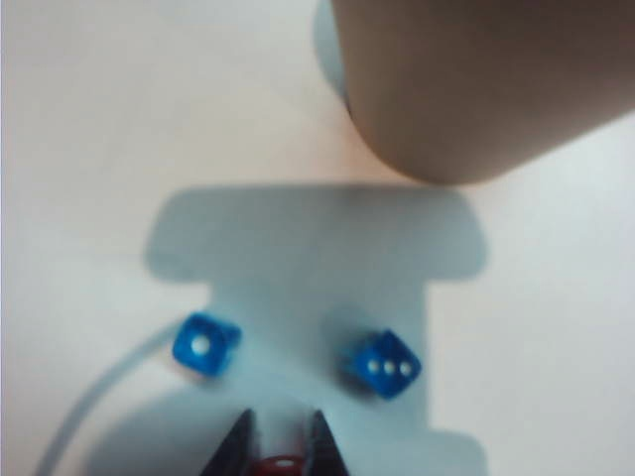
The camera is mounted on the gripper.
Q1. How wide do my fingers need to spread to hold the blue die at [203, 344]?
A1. 0.012 metres

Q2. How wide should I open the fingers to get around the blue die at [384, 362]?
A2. 0.013 metres

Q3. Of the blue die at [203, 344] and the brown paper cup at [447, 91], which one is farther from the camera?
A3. the blue die

